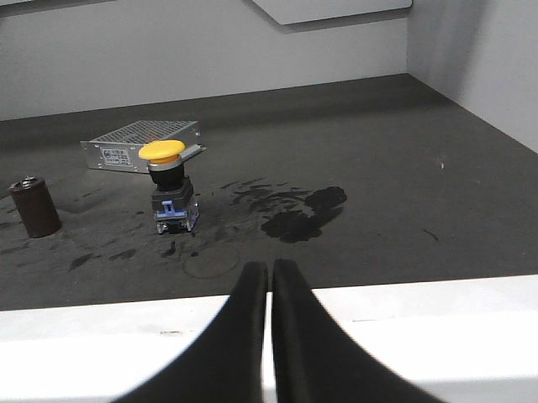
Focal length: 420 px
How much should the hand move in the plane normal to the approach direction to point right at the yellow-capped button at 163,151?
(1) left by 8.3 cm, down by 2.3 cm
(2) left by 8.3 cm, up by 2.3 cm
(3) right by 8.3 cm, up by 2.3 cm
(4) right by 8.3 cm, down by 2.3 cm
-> (1) left by 8.3 cm, down by 2.3 cm
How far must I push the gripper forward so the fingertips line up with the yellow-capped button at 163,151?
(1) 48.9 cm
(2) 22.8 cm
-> (2) 22.8 cm
